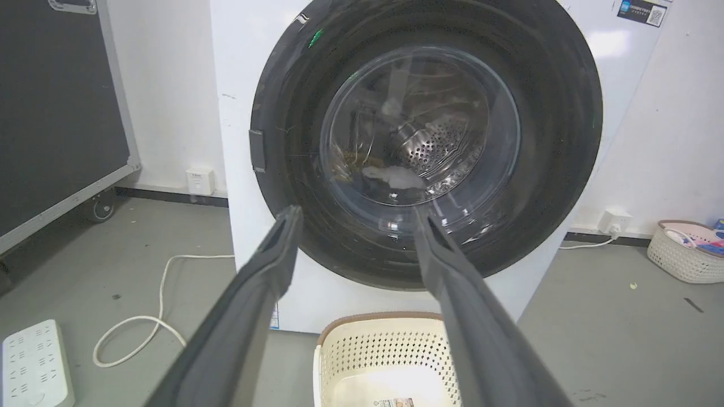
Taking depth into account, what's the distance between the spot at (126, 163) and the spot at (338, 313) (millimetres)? Roughly 968 millimetres in a straight line.
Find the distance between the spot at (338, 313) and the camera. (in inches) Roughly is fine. About 24 inches.
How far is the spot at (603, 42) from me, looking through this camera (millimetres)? Around 354 millimetres.
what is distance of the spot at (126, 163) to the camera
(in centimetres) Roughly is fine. Close to 99 centimetres.
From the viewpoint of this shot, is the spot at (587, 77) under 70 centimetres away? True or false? True.
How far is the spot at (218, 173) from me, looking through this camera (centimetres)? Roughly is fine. I'd estimate 106 centimetres.
